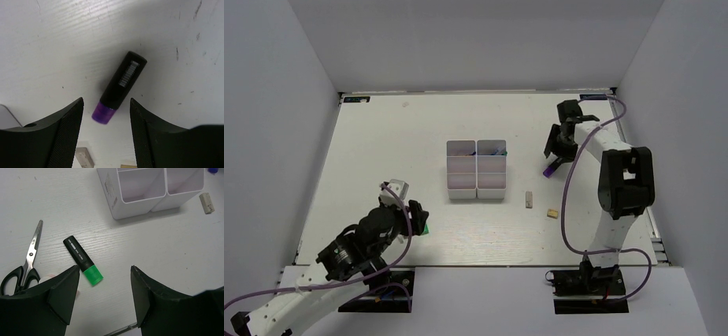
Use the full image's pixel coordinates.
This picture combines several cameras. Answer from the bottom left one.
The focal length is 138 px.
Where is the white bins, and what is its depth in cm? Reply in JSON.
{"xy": [113, 199], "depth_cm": 26.8}
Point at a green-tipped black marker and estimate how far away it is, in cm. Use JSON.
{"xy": [83, 259], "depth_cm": 26.1}
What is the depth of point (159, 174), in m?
0.26
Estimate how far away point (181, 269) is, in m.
0.32
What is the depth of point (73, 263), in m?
0.27
